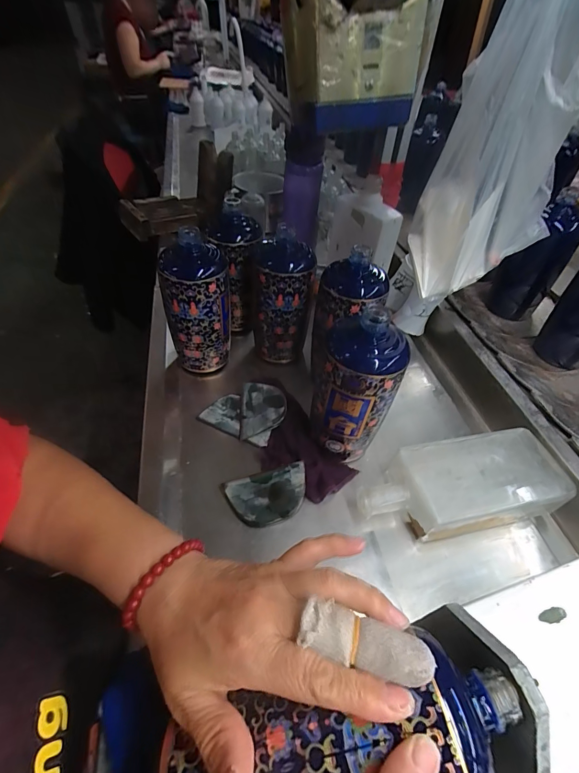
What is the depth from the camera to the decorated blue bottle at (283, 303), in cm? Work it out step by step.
Edges: (283, 225), (267, 362)
Actual span across the line of sight ~ 19.2 cm
Span in pixels = sqrt((283 - 267)**2 + (362 - 225)**2) = 138 px
Focal length ~ 360 px
Distance from the camera = focal length * actual span / span in pixels = 360 * 19.2 / 138 = 50.1 cm
